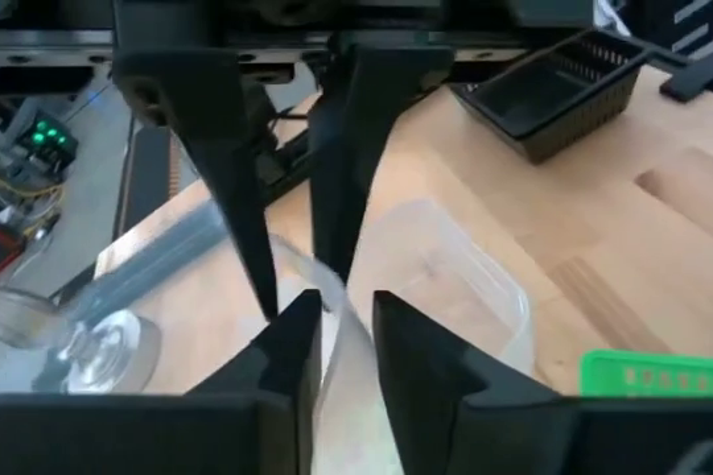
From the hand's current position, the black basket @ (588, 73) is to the right.
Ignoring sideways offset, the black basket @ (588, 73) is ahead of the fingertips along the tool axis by 0.320 meters.
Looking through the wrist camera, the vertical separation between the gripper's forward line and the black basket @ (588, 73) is 0.068 meters up.
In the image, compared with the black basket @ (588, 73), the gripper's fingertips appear lower.
